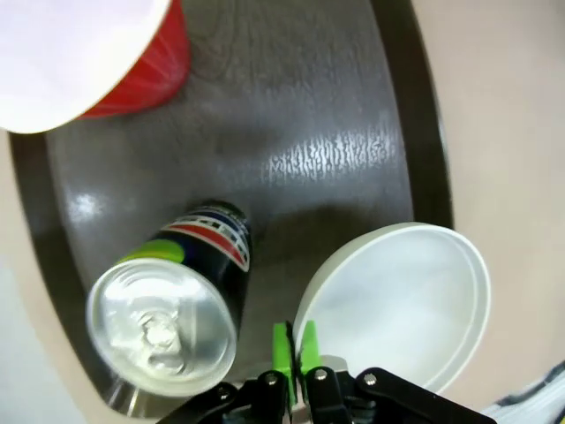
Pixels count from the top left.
Input: closest to cam between the bowl near 397,296 and the red cup near 98,53?
Output: the red cup
Input: The dark can near 177,309: more than 60mm from the lens or not? Return a boolean.
Output: true
Input: From this vantage point, how far off is the spot at 207,222?
Output: about 138mm
Input: Quick one: depth of the spot at 224,128?
Output: about 191mm
Input: How far away does the spot at 111,340 sit from the point where this was shot?
Output: about 93mm
Input: Give me the range from the camera to the spot at 27,225.
Output: about 171mm
